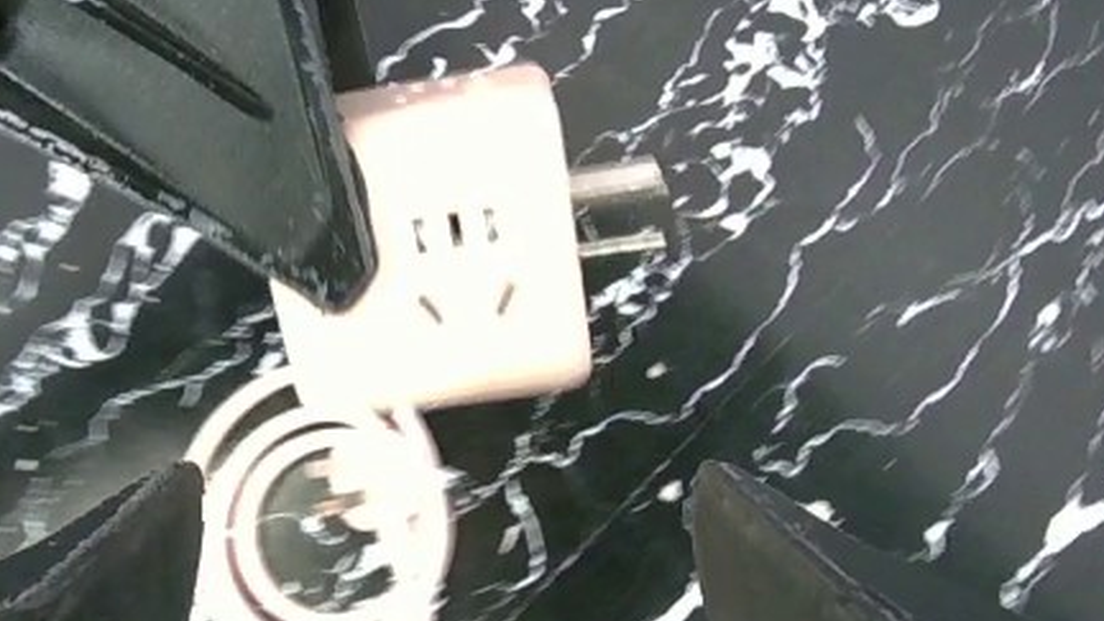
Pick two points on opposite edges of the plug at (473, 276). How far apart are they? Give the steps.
Real span ~ 6.0 cm
Edge pixels: (450, 78), (488, 398)
Span in the image = sqrt((488 - 450)**2 + (398 - 78)**2) = 322 px
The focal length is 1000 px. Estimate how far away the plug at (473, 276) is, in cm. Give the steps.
Depth = focal length * real span / span in the image = 1000 * 6.0 / 322 = 18.6 cm
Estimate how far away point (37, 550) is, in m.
0.110
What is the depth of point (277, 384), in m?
0.402
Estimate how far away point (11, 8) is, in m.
0.154
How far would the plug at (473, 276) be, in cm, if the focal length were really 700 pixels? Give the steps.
Depth = focal length * real span / span in the image = 700 * 6.0 / 322 = 13.0 cm
